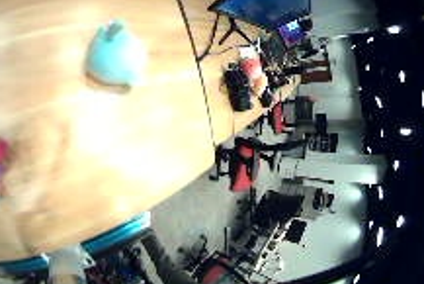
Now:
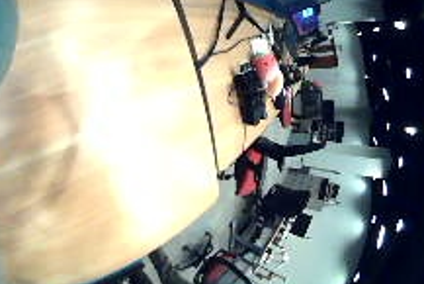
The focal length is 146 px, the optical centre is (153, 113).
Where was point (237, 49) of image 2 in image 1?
[228, 53]
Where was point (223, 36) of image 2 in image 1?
[216, 42]
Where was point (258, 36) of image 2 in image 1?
[246, 45]
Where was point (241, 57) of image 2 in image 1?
[231, 59]
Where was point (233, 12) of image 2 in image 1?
[225, 26]
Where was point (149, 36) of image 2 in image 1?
[167, 35]
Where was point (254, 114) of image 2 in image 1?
[242, 103]
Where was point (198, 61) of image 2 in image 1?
[198, 57]
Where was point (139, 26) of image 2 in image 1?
[162, 28]
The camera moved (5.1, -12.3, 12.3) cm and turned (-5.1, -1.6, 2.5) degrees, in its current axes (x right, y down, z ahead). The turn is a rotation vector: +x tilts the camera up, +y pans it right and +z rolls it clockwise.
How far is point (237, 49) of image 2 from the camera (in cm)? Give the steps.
Match in image 1: (228, 53)
Lens distortion: too large to triangulate
Estimated depth ≈ 47.7 cm
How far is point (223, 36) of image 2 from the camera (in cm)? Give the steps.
Match in image 1: (216, 42)
Lens distortion: too large to triangulate
Estimated depth ≈ 43.5 cm
